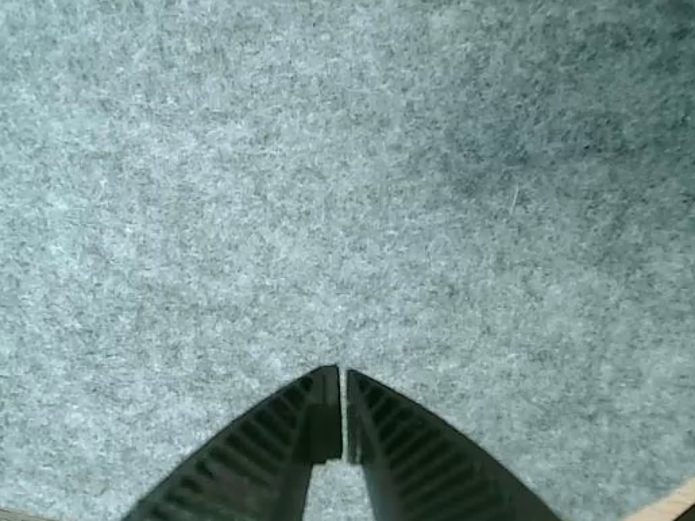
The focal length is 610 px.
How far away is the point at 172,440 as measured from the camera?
8.69 inches

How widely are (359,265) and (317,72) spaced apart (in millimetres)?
58

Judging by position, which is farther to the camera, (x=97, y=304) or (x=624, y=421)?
(x=97, y=304)

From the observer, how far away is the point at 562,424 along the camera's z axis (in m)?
0.193

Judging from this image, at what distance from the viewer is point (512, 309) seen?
0.184 meters

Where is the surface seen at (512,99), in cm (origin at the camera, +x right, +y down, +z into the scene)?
(4.5, -4.4, 16.7)

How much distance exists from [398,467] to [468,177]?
3.91 inches

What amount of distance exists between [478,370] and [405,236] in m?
0.050

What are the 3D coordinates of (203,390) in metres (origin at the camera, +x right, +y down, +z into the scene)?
(-0.050, 0.045, 0.213)

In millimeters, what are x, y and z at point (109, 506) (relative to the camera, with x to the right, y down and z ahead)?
(-90, 93, 233)

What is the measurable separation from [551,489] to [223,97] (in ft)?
0.536

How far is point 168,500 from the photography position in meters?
0.091

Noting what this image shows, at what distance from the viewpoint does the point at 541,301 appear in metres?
0.182

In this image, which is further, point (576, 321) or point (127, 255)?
point (127, 255)

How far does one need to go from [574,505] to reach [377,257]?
0.108 metres

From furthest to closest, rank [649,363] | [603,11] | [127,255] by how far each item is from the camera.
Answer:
[127,255]
[649,363]
[603,11]

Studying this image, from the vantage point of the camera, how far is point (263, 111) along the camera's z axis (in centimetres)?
18.0

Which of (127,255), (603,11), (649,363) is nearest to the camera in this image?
(603,11)

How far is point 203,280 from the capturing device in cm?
20.0

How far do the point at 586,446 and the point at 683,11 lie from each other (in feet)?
0.426

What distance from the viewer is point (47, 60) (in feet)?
0.614

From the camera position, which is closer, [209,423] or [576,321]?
[576,321]

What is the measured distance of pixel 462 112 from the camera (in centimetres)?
17.0
